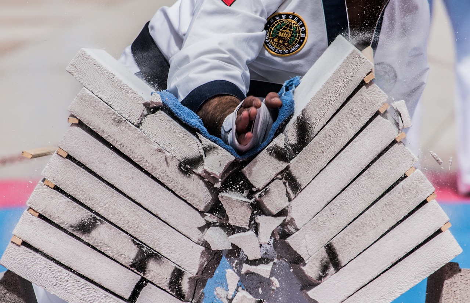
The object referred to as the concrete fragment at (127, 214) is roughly 0.311 meters long.
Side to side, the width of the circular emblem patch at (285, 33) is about 0.085 meters.
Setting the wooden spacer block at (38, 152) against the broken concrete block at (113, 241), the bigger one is the broken concrete block.
